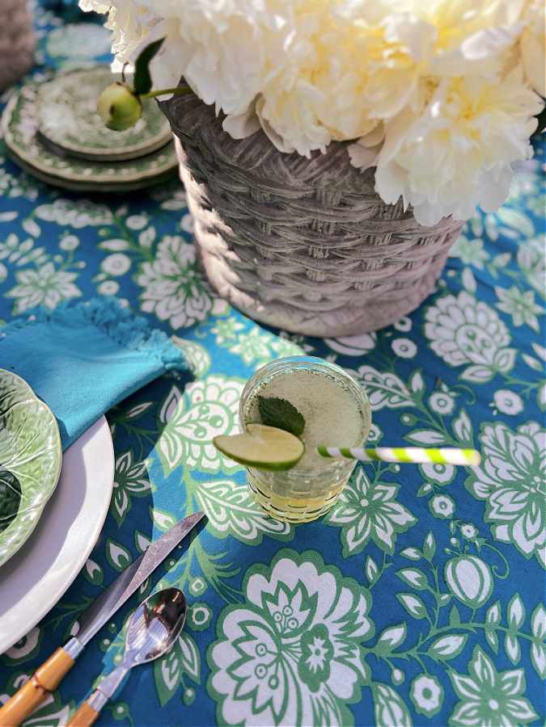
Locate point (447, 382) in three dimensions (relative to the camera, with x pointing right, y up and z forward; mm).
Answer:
(211, -23, 628)

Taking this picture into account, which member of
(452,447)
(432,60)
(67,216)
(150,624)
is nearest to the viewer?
(432,60)

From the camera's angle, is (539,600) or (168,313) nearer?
(539,600)

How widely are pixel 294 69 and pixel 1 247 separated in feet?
1.77

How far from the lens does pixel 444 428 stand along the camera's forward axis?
0.59 m

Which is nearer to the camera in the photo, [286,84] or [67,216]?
[286,84]

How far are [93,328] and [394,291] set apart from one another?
362 millimetres

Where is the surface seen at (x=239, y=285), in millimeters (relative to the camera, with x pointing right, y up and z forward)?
(-41, 94, 626)

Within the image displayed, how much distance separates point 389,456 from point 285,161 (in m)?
0.25

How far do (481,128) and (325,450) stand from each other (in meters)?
0.26

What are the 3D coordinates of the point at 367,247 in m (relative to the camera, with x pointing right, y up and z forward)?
(0.09, 0.11, 0.49)

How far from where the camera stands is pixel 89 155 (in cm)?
74

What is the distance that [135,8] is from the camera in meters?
0.43

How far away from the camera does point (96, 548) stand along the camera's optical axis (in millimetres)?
487

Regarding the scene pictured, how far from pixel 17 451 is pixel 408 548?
1.24 ft

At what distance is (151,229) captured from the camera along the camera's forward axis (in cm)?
76

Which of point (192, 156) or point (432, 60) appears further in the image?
point (192, 156)

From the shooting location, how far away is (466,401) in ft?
2.01

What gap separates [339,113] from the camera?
368 mm

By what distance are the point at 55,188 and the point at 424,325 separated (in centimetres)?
59

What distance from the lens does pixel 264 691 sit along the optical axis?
0.43 m

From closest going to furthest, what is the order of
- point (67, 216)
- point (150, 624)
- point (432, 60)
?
point (432, 60)
point (150, 624)
point (67, 216)

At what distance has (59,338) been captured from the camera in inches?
23.6
